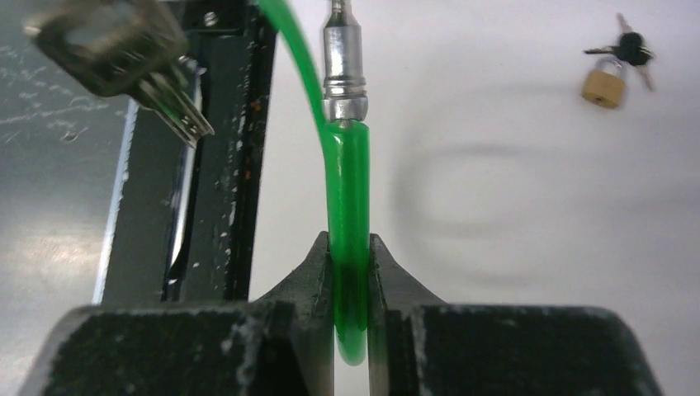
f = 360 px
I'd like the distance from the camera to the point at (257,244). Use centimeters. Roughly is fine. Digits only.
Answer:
35
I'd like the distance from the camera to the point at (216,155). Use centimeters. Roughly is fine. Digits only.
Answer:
37
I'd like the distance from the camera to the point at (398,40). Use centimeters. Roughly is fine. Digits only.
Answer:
40
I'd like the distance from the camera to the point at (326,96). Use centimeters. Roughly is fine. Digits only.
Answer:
10
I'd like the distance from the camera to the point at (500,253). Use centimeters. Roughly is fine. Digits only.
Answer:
34
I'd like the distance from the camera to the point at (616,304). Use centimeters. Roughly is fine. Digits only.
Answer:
33
